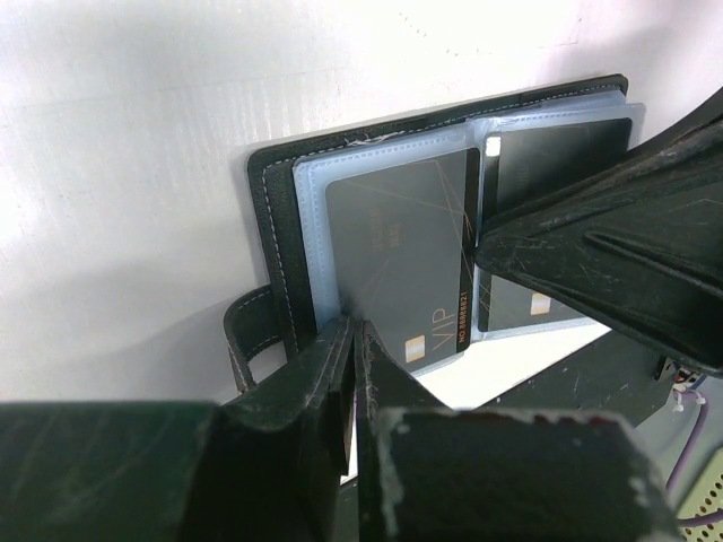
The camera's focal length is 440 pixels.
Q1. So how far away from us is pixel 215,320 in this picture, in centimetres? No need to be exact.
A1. ~13 cm

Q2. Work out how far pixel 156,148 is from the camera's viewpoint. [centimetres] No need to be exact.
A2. ~10 cm

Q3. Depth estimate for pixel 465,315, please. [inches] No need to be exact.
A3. ~7 in

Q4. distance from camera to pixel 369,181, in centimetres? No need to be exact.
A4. ~13 cm

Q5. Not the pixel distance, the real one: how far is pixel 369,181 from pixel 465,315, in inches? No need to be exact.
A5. ~3 in

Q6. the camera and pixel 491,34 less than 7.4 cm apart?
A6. No

